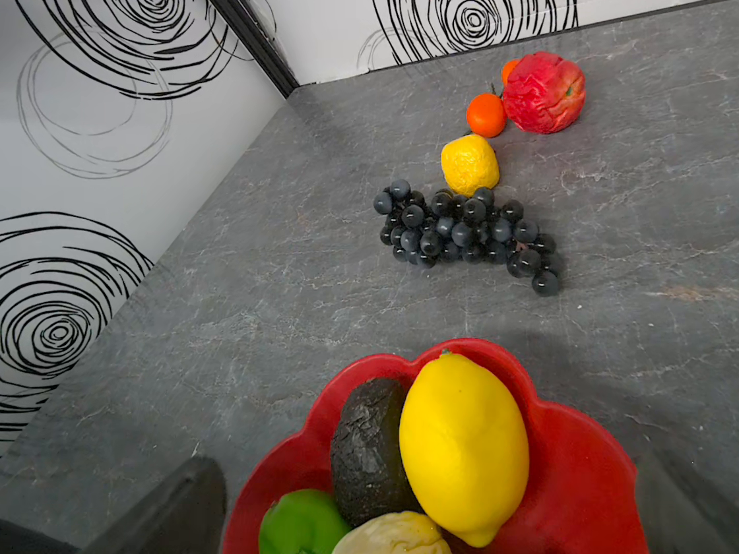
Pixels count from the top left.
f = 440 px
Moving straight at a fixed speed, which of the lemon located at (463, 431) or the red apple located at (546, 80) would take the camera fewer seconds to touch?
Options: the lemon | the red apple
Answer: the lemon
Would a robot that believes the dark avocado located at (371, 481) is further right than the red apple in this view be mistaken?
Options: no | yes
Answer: yes
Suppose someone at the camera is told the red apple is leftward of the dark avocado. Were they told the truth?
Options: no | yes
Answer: no
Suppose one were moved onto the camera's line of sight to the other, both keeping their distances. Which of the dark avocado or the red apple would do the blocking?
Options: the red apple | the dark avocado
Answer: the dark avocado
